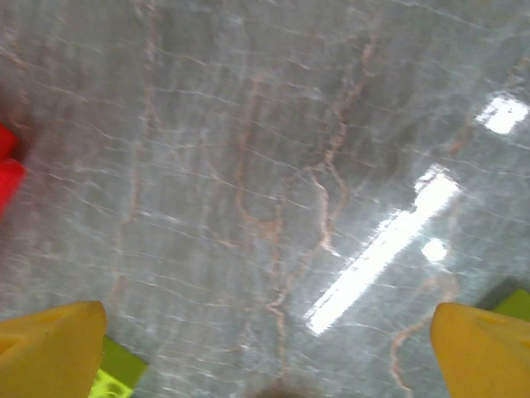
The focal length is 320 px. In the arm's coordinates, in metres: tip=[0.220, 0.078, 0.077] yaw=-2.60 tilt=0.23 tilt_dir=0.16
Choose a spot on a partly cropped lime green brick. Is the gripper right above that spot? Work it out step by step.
Partly cropped lime green brick: at (122, 368)
Going straight down, the gripper lands at: (299, 222)
Gap right in the image: about -0.101 m
Gap up in the image: about -0.099 m
Image right, in the arm's axes = (cos(yaw), sin(yaw)) = (cos(-2.60), sin(-2.60)) = (-0.857, -0.516)
Image up, in the arm's axes = (-sin(yaw), cos(yaw)) = (0.516, -0.857)
Move = gap right * image right + gap up * image up = -0.101 * (-0.857, -0.516) + (-0.099) * (0.516, -0.857) = (0.035, 0.137) m
New position = tip + move = (0.220, 0.078) + (0.035, 0.137) = (0.255, 0.215) m
Length of the move = sqrt(0.035^2 + 0.137^2) = 0.141 m
Lined up (within 0.02 m)? 0.141 >= 0.02, so no
